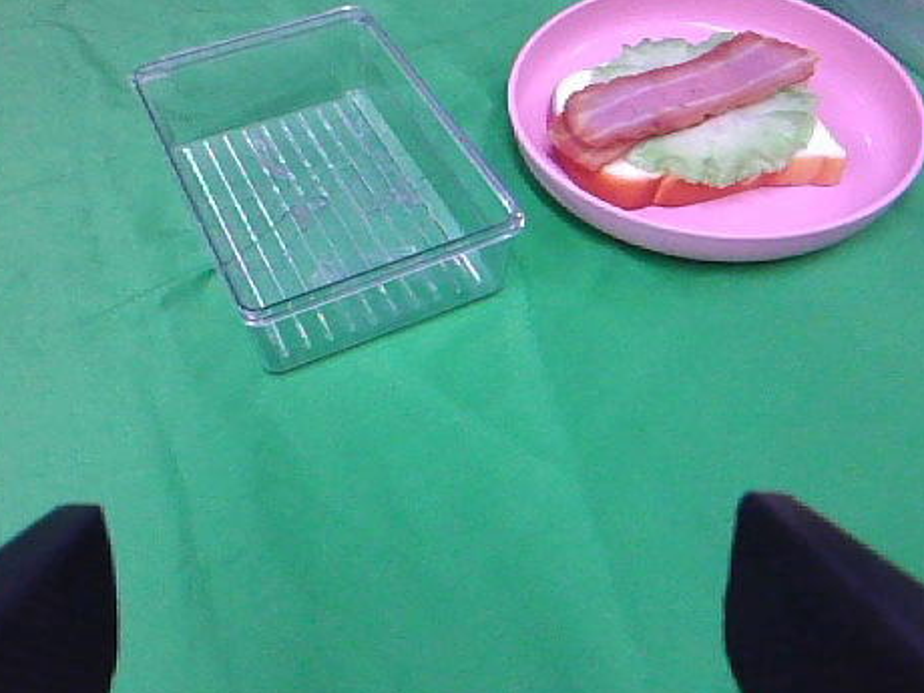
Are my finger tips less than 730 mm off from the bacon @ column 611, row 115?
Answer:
yes
